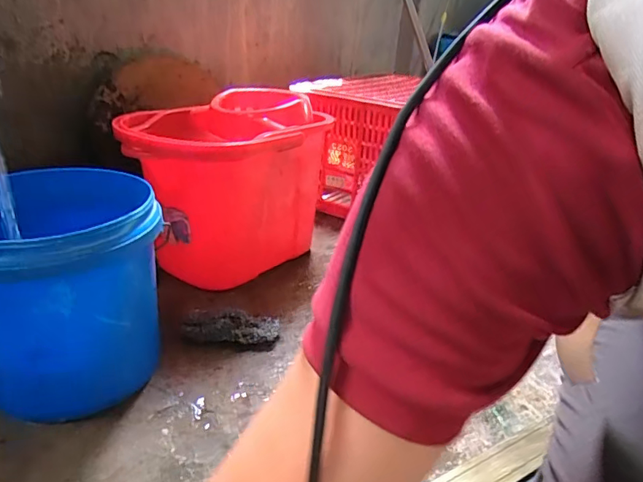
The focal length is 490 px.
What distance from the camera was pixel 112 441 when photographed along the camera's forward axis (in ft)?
2.00

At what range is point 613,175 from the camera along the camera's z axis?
15.1cm

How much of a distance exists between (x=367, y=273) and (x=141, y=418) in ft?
1.88

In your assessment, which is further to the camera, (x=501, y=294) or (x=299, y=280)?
(x=299, y=280)

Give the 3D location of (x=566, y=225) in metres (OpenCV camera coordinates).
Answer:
(0.078, -0.005, 0.154)

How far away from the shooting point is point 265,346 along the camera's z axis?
0.79m

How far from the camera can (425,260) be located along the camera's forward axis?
0.17 meters

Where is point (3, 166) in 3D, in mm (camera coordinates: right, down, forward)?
(-416, -97, 635)

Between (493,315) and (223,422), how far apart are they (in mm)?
557

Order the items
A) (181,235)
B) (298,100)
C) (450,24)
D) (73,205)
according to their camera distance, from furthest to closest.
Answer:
(450,24) → (298,100) → (181,235) → (73,205)

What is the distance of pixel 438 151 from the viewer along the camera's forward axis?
170mm

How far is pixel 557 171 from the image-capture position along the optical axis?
6.07 inches

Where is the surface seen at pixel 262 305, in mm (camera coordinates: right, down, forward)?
(-114, 124, 932)

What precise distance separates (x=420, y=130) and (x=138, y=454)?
576 millimetres

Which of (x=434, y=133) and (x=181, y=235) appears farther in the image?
(x=181, y=235)

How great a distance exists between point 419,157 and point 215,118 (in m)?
0.90

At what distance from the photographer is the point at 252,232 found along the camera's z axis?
38.34 inches

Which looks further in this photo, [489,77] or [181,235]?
[181,235]

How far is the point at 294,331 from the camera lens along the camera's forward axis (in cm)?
84.1

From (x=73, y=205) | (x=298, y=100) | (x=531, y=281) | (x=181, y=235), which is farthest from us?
(x=298, y=100)

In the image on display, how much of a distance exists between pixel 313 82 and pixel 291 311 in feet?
2.45

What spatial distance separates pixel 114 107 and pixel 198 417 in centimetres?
77.9

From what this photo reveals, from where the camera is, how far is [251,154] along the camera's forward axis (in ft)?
2.67
